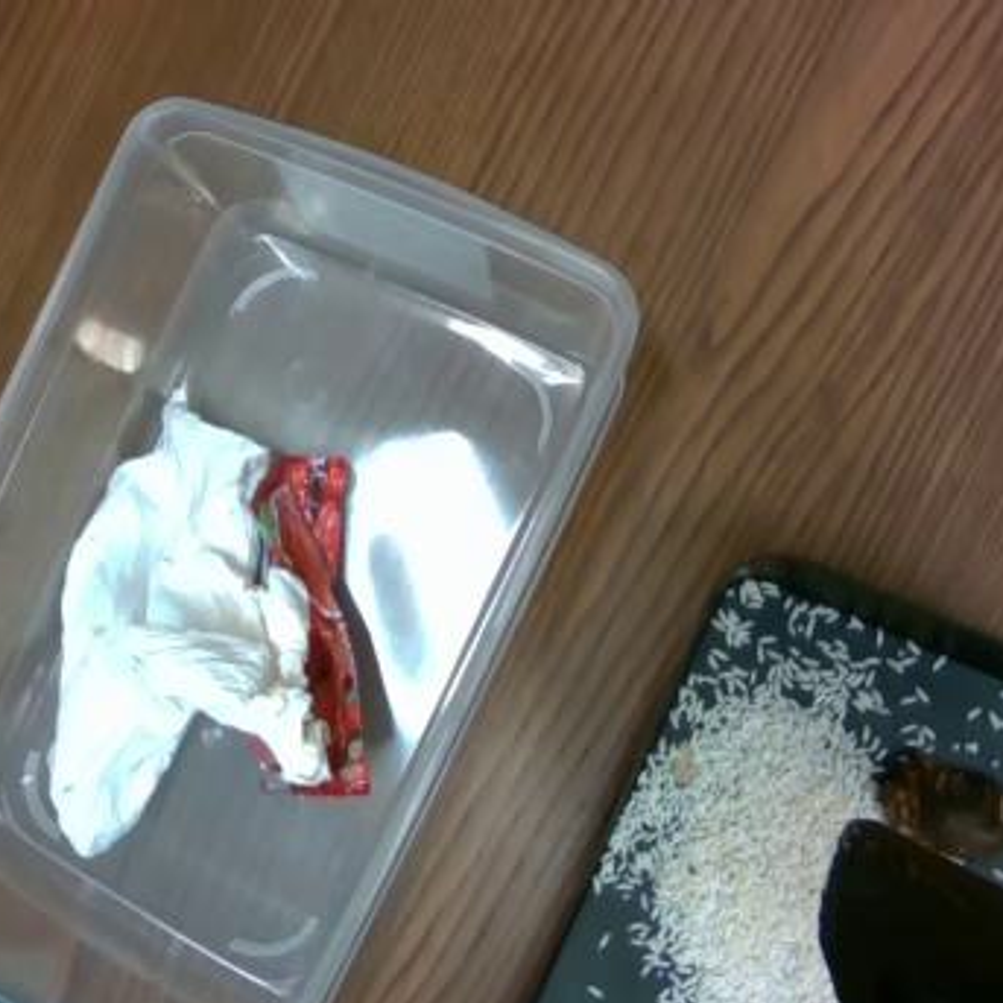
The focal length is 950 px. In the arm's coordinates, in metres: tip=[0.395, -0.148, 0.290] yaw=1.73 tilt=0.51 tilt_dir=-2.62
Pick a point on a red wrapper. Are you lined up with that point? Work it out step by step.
Red wrapper: at (299, 501)
Where the gripper would land: (511, 641)
Error right in the picture ≈ -0.085 m
Error up in the picture ≈ 0.056 m
Picture right, in the arm's axes = (cos(yaw), sin(yaw)) = (cos(1.73), sin(1.73)) = (-0.159, 0.987)
Picture up, in the arm's axes = (-sin(yaw), cos(yaw)) = (-0.987, -0.159)
Move = error right × picture right + error up × picture up = -0.085 × (-0.159, 0.987) + 0.056 × (-0.987, -0.159) = (-0.042, -0.093) m
Goal = tip + move = (0.395, -0.148) + (-0.042, -0.093) = (0.353, -0.241) m
Length of the move = √((-0.042)² + (-0.093)²) = 0.102 m
Lined up (within 0.02 m)? 0.102 ≥ 0.02, so no
